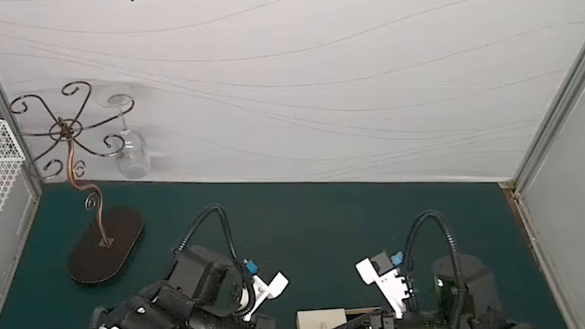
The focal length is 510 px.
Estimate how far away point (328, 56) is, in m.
1.01
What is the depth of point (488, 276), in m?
0.59
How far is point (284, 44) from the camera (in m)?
1.00
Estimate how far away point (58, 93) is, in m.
0.94
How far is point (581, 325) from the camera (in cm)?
105.2
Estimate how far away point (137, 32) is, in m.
0.96
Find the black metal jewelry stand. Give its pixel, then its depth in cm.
(93, 262), 107.3 cm
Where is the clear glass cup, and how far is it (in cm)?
(132, 159), 101.7 cm
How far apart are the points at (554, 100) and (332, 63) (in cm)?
50.3
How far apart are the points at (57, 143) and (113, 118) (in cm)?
10.4
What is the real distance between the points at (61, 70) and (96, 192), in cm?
25.4
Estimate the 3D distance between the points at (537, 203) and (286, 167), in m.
0.63
